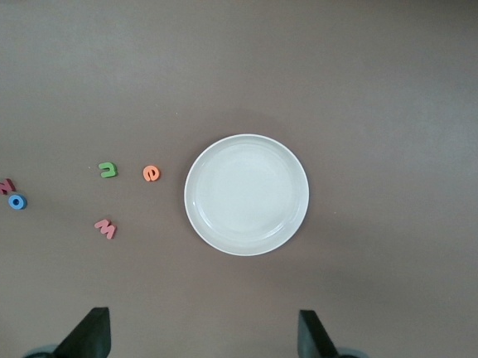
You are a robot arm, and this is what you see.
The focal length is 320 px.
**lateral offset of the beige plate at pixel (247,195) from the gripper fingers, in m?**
right by 0.045

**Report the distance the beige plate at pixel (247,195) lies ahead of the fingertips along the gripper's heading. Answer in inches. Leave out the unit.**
14.6

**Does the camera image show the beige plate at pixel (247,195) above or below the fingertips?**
above

